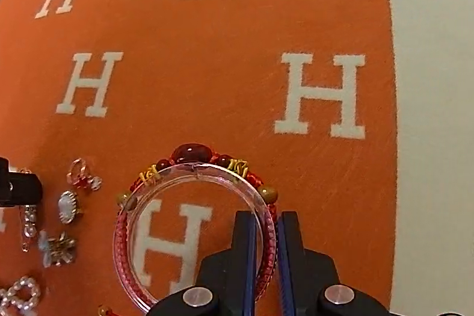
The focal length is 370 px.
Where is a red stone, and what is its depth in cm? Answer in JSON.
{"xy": [187, 153], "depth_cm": 13.6}
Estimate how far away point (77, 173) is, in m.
0.202
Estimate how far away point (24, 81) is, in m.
0.244
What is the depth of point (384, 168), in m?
0.166
